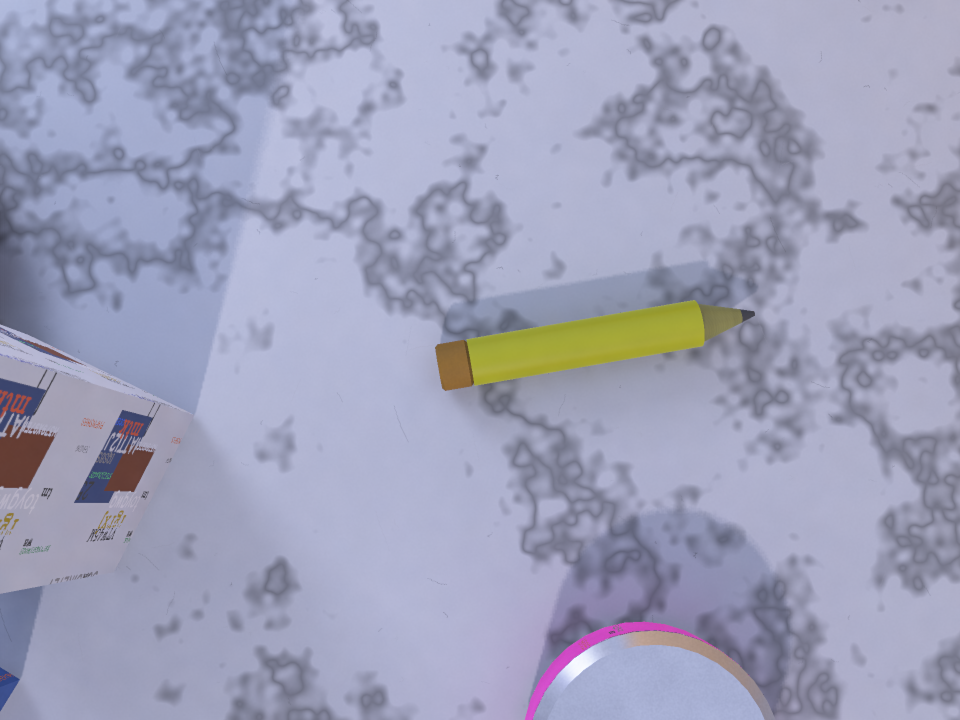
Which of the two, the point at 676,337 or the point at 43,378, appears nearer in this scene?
the point at 43,378

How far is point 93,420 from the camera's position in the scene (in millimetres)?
299

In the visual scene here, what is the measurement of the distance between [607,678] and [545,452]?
0.09 metres

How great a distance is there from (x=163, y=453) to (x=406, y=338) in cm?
9.7

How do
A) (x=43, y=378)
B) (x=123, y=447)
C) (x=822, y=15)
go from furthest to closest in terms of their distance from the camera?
1. (x=822, y=15)
2. (x=123, y=447)
3. (x=43, y=378)

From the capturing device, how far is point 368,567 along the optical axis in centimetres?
38.2

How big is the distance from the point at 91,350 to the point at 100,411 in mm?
101

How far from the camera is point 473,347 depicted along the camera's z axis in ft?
1.24

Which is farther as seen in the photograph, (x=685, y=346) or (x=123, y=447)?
(x=685, y=346)

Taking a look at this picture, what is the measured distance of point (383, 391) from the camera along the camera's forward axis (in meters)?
0.39

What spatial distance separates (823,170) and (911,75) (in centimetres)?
5.3

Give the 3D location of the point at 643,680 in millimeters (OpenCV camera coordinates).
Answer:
(54, 105, 342)

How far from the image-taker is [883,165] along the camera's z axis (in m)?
0.40

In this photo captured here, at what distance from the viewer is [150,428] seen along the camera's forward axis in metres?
0.35

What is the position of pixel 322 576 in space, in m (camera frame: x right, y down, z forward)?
(-0.058, 0.079, 0.381)

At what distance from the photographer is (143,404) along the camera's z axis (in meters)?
0.33

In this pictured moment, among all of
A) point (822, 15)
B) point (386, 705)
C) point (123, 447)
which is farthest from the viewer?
point (822, 15)

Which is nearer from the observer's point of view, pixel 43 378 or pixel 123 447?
pixel 43 378

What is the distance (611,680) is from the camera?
1.124 feet

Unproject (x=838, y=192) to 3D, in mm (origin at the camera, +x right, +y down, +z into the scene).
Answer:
(138, -64, 401)

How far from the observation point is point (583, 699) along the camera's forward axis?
1.121 ft

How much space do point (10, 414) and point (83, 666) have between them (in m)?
0.17

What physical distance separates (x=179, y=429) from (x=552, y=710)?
165 millimetres
